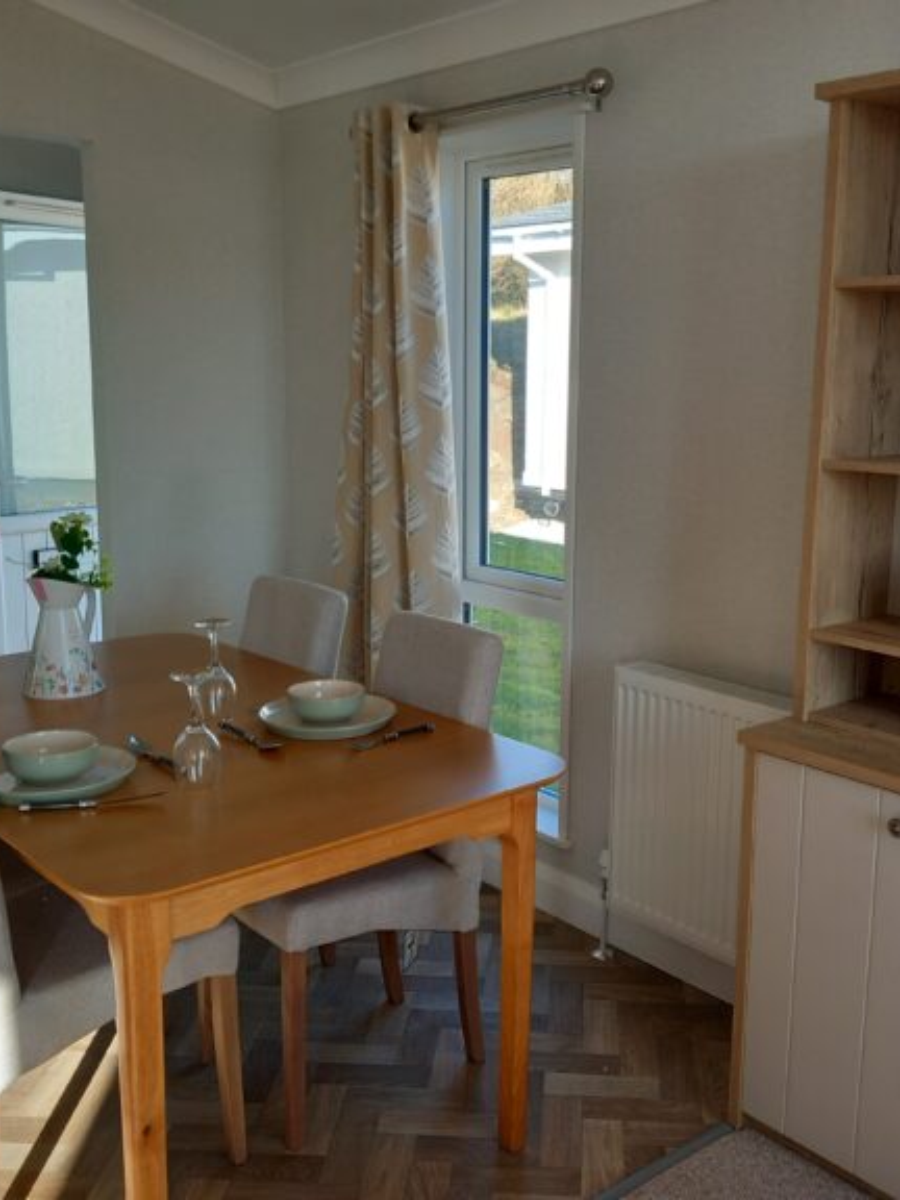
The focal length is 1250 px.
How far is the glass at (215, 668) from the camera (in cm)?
250.4
